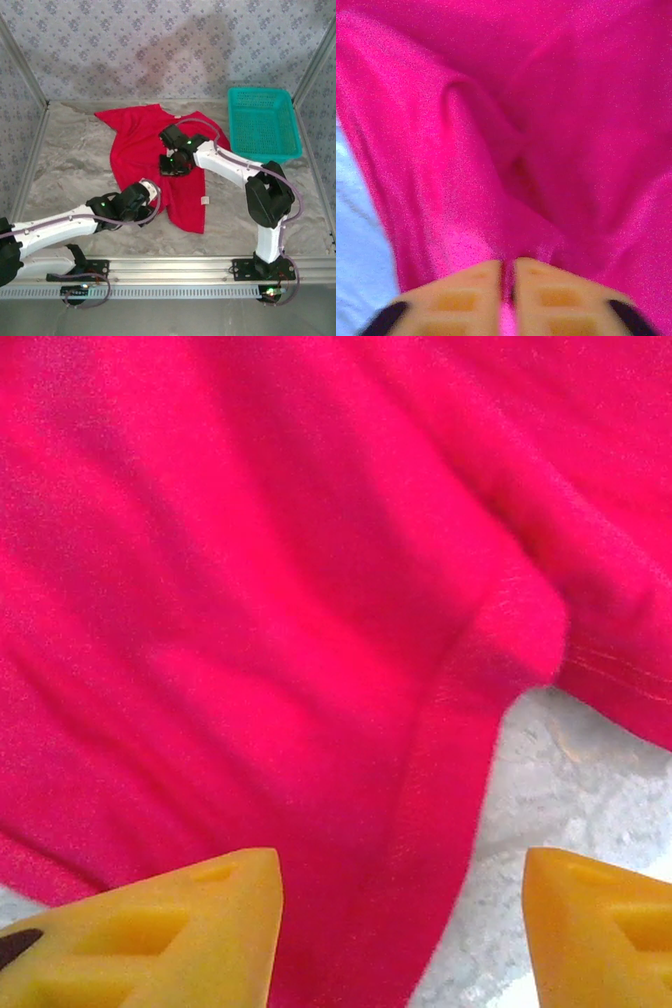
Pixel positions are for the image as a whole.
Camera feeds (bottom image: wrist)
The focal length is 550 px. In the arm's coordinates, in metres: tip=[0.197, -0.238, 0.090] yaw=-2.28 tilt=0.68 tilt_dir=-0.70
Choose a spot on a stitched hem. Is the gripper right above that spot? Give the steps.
Stitched hem: at (429, 798)
Going straight down, the gripper lands at: (404, 846)
Offset right in the image ≈ 0.007 m
Offset up in the image ≈ 0.014 m
Image right, in the arm's axes = (cos(yaw), sin(yaw)) = (cos(-2.28), sin(-2.28)) = (-0.651, -0.759)
Image up, in the arm's axes = (-sin(yaw), cos(yaw)) = (0.759, -0.651)
Move = offset right × image right + offset up × image up = 0.007 × (-0.651, -0.759) + 0.014 × (0.759, -0.651) = (0.006, -0.014) m
Goal = tip + move = (0.197, -0.238) + (0.006, -0.014) = (0.203, -0.252) m
Distance to move = √(0.006² + (-0.014)²) = 0.015 m
Lined up (within 0.02 m)? 0.015 < 0.02, so yes
